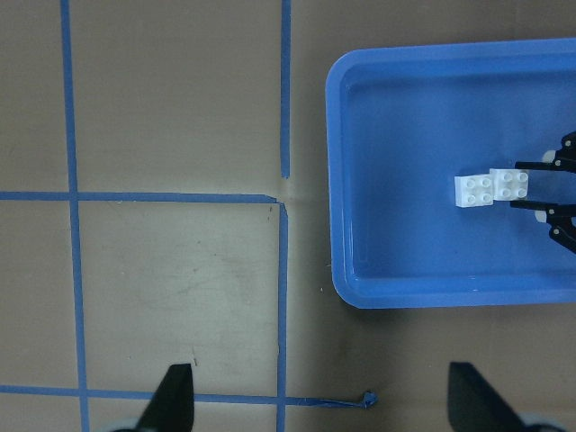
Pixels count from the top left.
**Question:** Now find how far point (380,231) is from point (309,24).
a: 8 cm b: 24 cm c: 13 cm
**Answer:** b

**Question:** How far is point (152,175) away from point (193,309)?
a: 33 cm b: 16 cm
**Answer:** b

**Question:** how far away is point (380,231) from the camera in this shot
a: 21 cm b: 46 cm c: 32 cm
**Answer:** b

